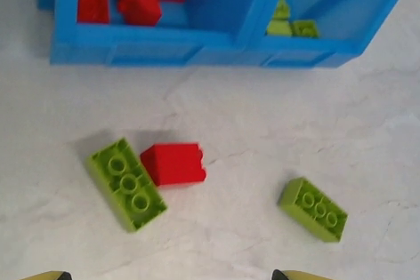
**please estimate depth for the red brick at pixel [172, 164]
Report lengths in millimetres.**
Roughly 263 millimetres from the viewpoint.

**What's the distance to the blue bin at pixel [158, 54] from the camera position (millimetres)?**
275 millimetres.

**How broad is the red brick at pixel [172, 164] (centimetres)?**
Around 4.5 centimetres, I'd say.

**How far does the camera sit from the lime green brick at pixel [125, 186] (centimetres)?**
It's 26.0 centimetres away.

